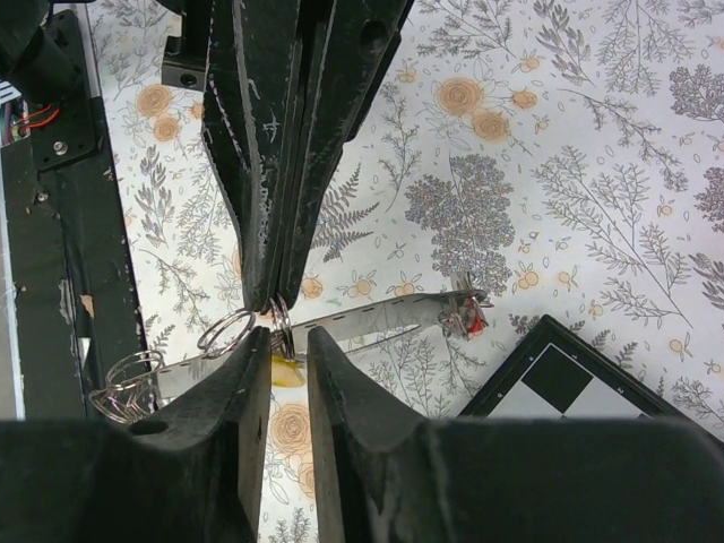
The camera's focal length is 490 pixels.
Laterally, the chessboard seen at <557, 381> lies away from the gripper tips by 189 millimetres right.
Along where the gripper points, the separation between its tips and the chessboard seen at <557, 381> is 82 millimetres.
